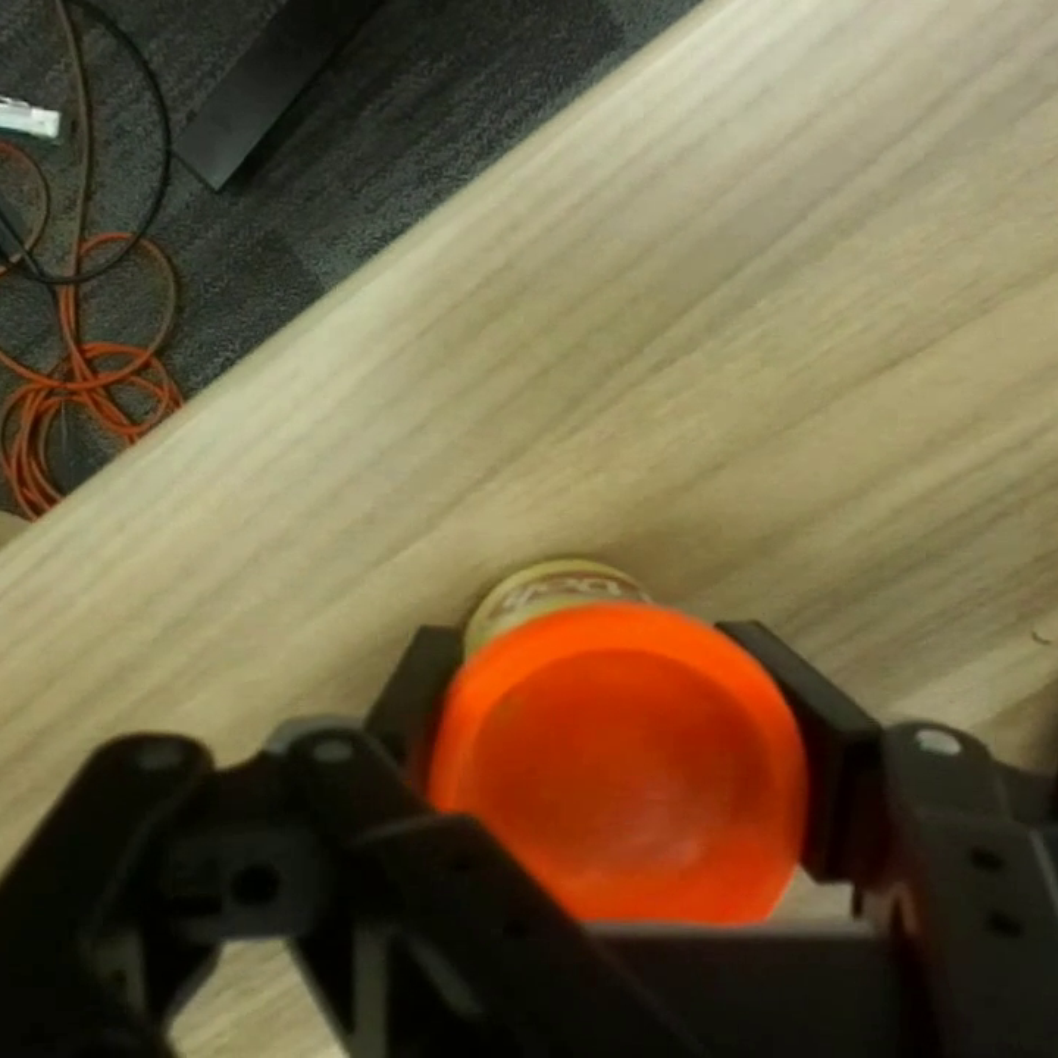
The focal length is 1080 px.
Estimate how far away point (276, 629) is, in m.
0.202
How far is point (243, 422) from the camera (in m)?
0.193
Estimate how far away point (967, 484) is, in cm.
18.4
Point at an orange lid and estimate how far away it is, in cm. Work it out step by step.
Position in the image: (620, 764)
Edge pixels: (459, 664), (799, 860)
Apparent span = sqrt((799 - 459)^2 + (860 - 664)^2) = 392 px
Physical span: about 5.2 cm
Distance from the camera = focal length * physical span / apparent span = 1080 * 5.2 / 392 = 14.3 cm
